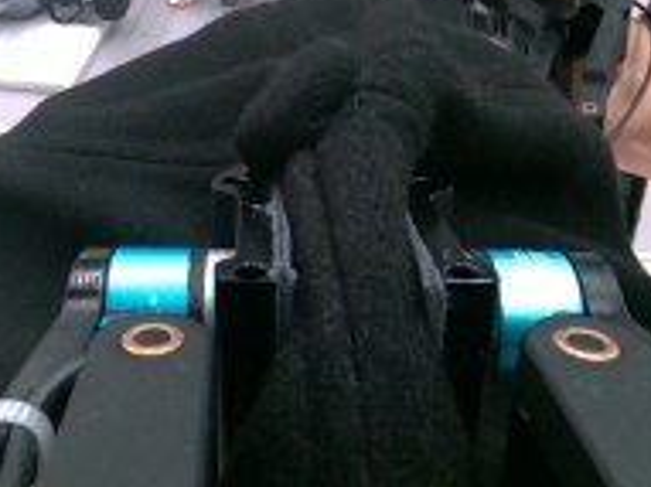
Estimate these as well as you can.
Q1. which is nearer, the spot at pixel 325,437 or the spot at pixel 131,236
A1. spot at pixel 325,437

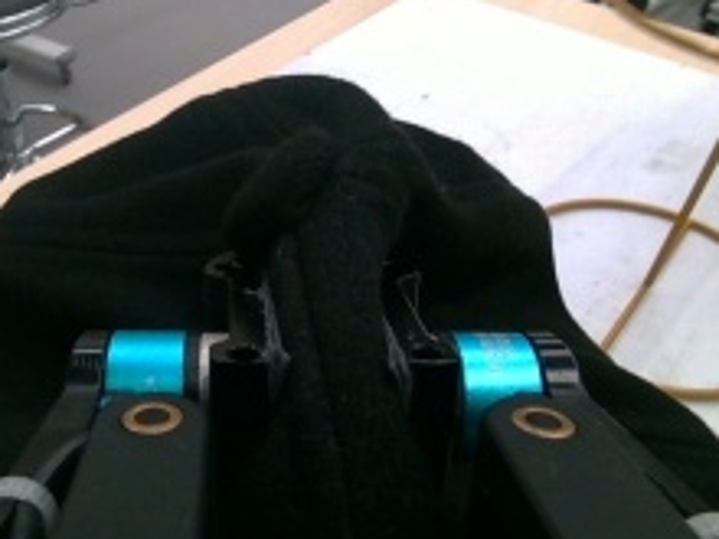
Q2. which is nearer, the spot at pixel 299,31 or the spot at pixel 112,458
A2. spot at pixel 112,458

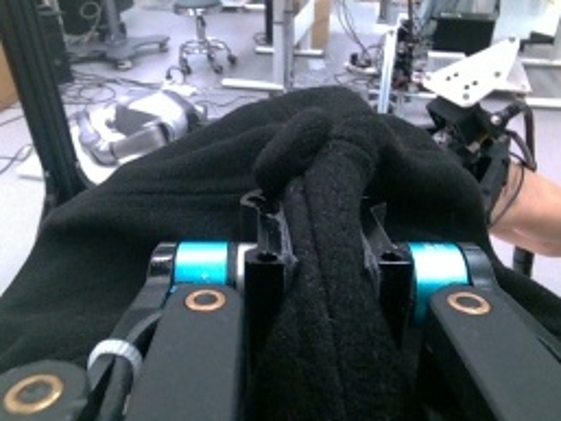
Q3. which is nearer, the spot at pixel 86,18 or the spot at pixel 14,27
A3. spot at pixel 14,27

